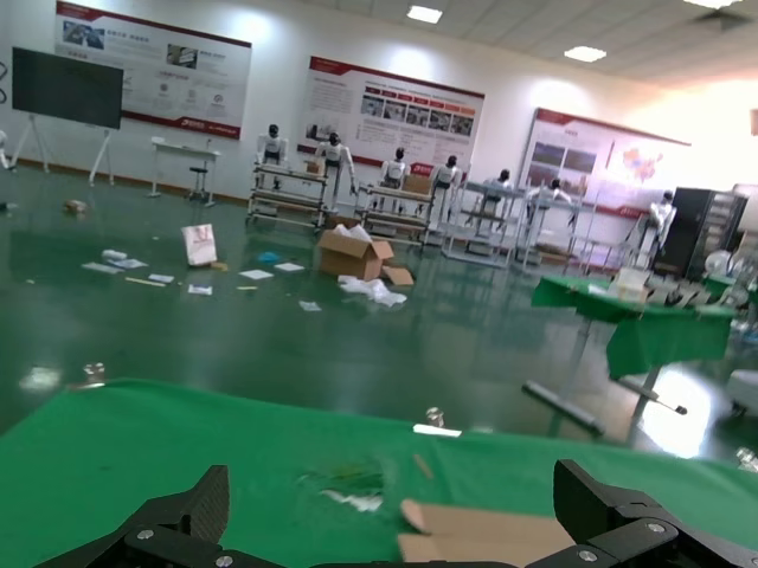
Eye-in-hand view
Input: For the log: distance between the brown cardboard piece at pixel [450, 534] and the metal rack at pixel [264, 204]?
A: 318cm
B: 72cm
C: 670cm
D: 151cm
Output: C: 670cm
